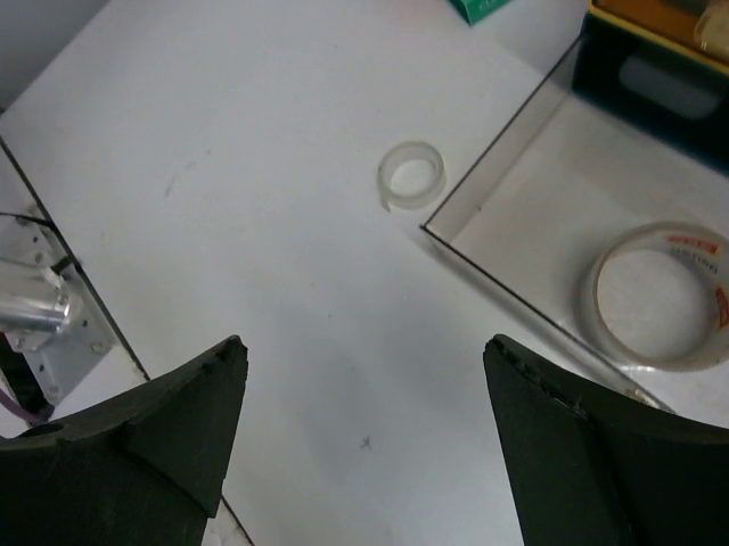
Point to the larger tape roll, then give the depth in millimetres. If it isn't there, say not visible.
[658, 296], 292 mm
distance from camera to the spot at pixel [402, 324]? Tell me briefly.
Depth: 334 mm.
